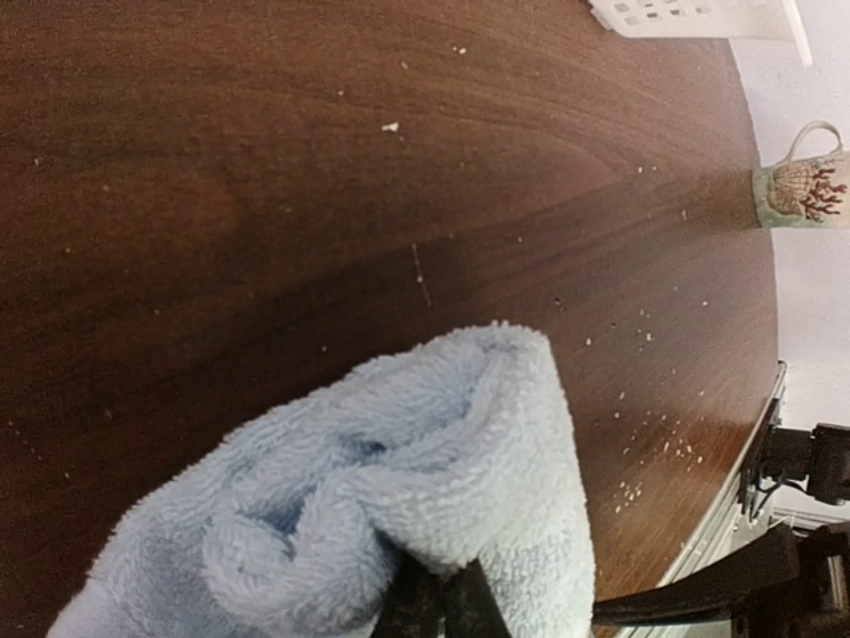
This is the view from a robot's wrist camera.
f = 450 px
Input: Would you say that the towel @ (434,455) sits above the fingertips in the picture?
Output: yes
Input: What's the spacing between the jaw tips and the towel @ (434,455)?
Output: 3.6 cm
